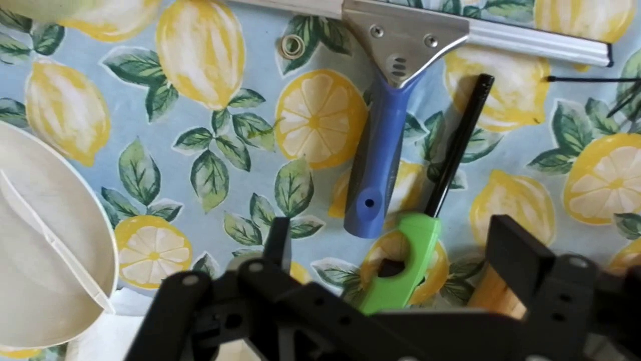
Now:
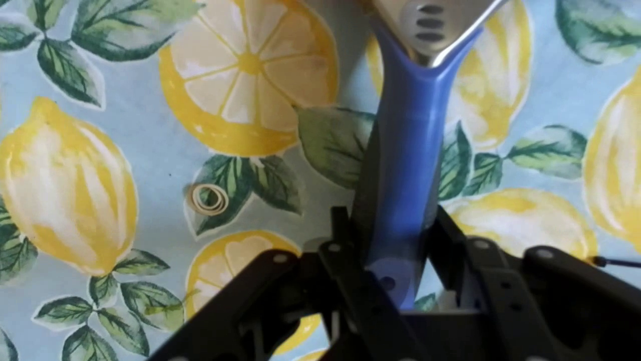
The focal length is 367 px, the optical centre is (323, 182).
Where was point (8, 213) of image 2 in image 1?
[161, 67]
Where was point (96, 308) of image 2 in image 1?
[215, 136]
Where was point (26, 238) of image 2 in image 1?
[171, 85]
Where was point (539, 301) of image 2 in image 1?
on the gripper
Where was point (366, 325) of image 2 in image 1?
on the gripper
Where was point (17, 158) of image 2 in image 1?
[170, 26]
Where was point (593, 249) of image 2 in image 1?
[546, 71]
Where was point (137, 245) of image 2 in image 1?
[244, 85]
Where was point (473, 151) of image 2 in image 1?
[463, 2]
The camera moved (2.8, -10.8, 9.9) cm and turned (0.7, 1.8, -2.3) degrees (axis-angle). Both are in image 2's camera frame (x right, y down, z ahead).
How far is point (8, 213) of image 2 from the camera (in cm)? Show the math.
Match in image 1: (161, 67)
Lens distortion: small
Without the rotation = (161, 67) rotated by (-0.7, -1.8, 2.3) degrees = (152, 64)
Parallax in y = 64 - 213 = -149 px
Pixels from centre = 64 - 182 = -118 px
Depth = (focal length * move down - pixels from centre * move ahead) / parallax = (367 * (-10.8) - (-118) * 9.9) / (-149) = (-3963.6 - (-1168.2)) / (-149) = -2795.4 / (-149) = 18.8 cm
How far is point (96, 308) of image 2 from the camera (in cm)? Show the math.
Match in image 1: (215, 136)
Lens distortion: small
Without the rotation = (215, 136) rotated by (-0.7, -1.8, 2.3) degrees = (204, 136)
Parallax in y = 136 - 308 = -172 px
Pixels from centre = 136 - 182 = -46 px
Depth = (focal length * move down - pixels from centre * move ahead) / parallax = (367 * (-10.8) - (-46) * 9.9) / (-172) = (-3963.6 - (-455.4)) / (-172) = -3508.2 / (-172) = 20.4 cm
